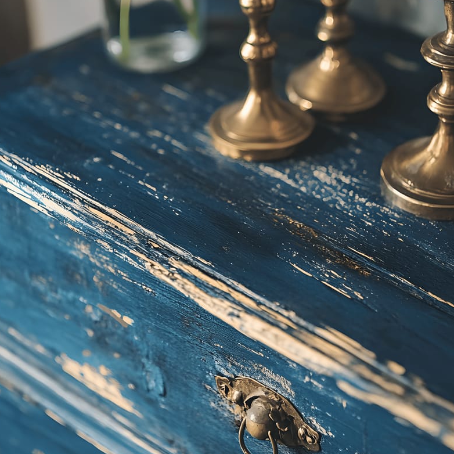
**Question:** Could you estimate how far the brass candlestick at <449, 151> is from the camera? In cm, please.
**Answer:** 74.8

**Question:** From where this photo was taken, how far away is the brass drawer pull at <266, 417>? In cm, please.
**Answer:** 70.8

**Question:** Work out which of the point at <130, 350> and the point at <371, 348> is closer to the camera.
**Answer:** point at <371, 348>

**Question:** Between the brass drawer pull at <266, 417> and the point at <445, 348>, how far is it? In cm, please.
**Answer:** 10.9

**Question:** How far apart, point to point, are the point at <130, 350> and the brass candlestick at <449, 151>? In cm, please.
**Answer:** 22.6

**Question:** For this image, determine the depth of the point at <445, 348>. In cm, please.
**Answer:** 66.8

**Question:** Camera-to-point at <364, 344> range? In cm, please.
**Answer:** 67.1

